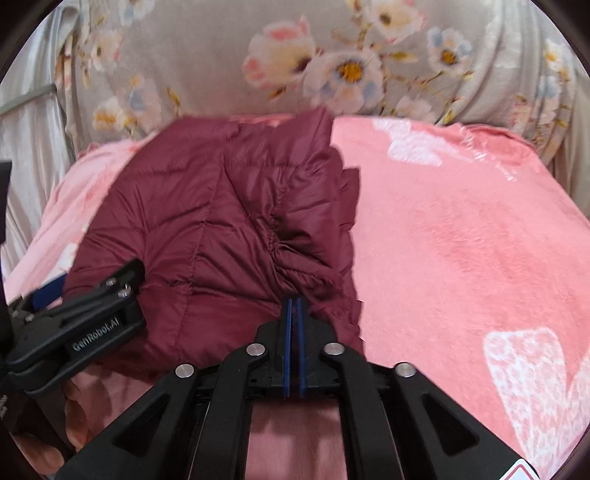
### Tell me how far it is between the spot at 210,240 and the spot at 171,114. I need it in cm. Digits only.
63.7

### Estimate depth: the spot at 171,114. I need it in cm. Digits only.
52.2

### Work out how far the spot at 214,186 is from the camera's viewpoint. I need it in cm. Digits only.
15.5

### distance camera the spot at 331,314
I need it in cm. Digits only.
11.8

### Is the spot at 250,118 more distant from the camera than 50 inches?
no

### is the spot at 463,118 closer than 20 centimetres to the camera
no

